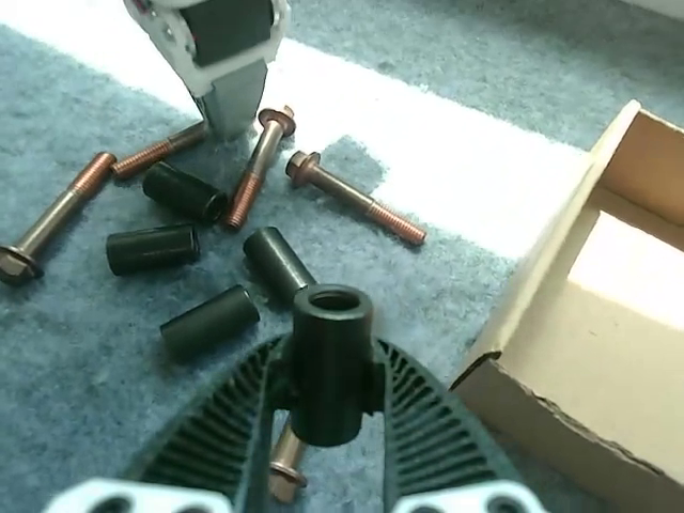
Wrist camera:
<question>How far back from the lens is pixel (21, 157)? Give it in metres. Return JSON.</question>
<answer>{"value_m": 0.231}</answer>
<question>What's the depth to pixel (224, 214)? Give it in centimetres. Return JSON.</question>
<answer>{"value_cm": 22.2}</answer>
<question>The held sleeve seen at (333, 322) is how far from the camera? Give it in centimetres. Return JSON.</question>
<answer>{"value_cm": 10.7}</answer>
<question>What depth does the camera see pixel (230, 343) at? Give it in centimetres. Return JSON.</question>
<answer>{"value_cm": 19.3}</answer>
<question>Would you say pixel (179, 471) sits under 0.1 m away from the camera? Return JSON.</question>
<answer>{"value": true}</answer>
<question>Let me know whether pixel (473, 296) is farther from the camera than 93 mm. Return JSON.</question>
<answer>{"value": true}</answer>
